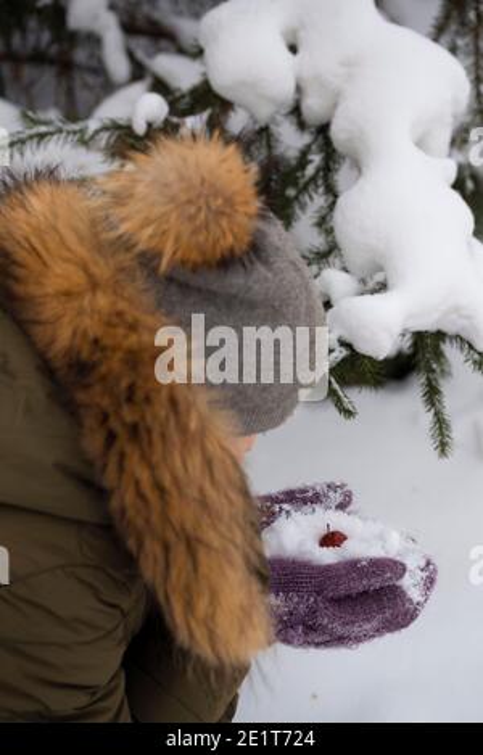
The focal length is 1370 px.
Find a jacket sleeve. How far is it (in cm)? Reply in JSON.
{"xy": [176, 681], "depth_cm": 137.0}
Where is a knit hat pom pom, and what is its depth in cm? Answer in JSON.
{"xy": [185, 202], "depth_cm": 118.2}
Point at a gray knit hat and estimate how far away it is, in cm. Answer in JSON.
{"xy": [221, 264], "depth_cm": 117.1}
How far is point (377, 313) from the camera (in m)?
1.461
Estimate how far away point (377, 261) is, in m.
1.597
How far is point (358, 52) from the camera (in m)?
1.637
